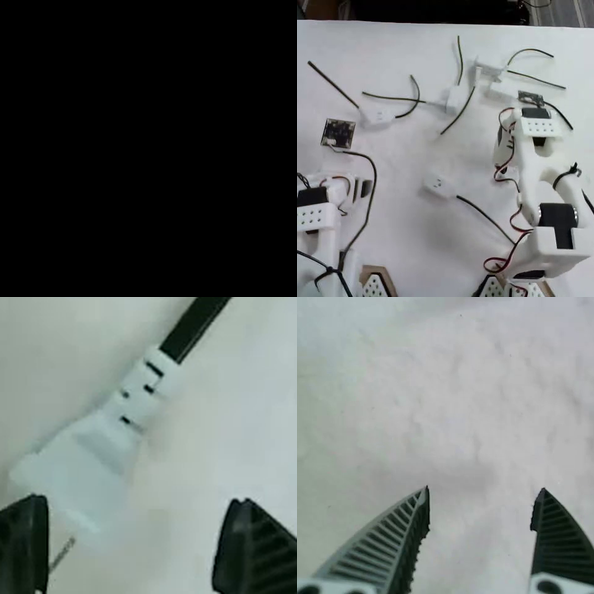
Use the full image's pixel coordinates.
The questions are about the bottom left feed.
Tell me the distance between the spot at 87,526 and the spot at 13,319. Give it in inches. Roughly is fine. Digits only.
2
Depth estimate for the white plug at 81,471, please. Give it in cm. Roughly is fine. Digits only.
14
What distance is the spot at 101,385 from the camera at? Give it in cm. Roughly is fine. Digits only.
13
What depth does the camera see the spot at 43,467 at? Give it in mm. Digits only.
142
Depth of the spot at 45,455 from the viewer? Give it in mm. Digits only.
141
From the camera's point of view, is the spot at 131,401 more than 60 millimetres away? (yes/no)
Yes
